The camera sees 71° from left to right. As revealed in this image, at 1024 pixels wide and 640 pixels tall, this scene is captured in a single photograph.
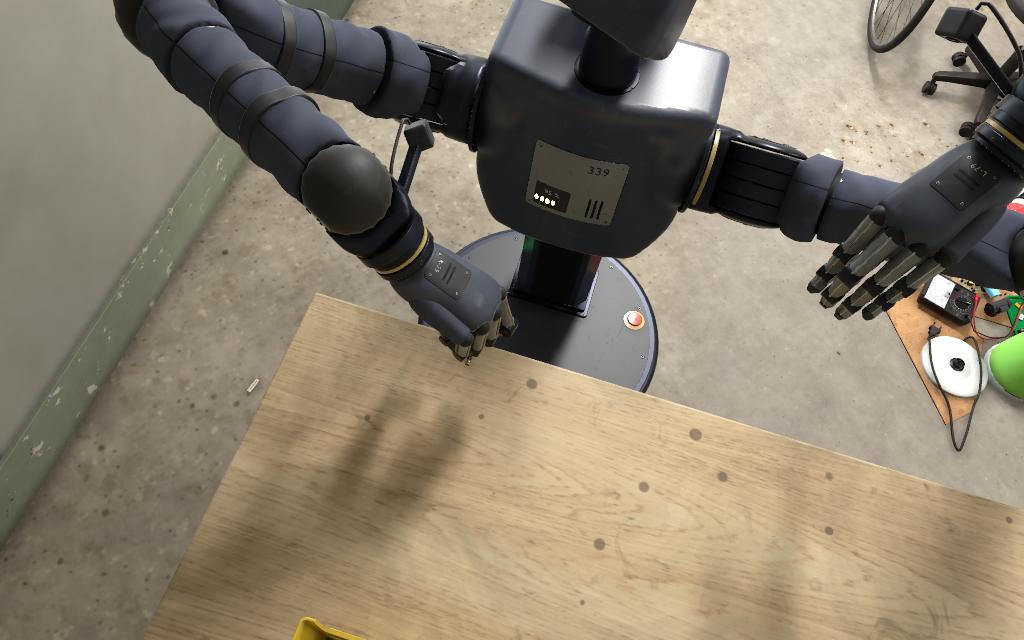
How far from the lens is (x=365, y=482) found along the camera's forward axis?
0.741 metres

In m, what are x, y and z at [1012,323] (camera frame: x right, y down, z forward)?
(1.381, 0.010, 1.985)

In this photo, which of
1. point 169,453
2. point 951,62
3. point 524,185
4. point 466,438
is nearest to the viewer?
point 466,438

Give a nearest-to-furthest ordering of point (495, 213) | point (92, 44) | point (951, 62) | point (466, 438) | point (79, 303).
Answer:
point (466, 438) → point (495, 213) → point (92, 44) → point (79, 303) → point (951, 62)

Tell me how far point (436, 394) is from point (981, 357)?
5.735 feet

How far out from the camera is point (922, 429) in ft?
5.983

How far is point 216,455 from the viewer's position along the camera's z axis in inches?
64.43

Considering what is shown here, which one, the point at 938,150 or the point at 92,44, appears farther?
the point at 938,150

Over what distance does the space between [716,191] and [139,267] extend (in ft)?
4.491

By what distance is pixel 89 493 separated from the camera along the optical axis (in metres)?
1.574

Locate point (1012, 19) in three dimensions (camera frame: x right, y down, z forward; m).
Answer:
(1.827, -1.097, 2.626)

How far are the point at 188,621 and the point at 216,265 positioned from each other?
1351 millimetres

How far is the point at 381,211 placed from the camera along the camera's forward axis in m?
0.584

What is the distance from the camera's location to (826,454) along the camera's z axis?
80.1cm

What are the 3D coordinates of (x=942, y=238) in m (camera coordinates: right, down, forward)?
(0.345, -0.065, 0.577)

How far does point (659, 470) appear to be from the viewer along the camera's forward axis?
775 millimetres

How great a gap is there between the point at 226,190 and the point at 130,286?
42.4cm

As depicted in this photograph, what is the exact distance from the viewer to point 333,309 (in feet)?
2.725

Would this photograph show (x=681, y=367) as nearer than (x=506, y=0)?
Yes

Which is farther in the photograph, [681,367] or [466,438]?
[681,367]

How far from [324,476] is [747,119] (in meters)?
1.965

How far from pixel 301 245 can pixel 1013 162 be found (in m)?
1.659

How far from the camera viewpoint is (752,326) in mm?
1921
